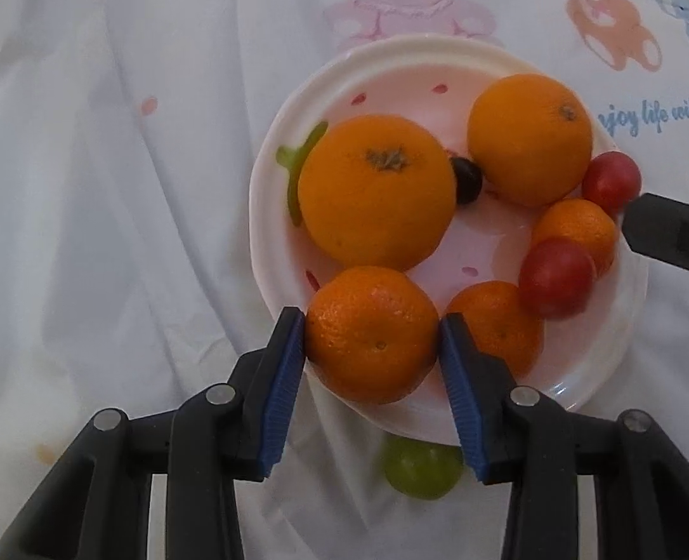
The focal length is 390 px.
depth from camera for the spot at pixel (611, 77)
19.2 centimeters
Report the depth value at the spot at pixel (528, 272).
13.9 centimeters
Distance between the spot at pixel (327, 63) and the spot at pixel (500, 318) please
13.6 centimeters
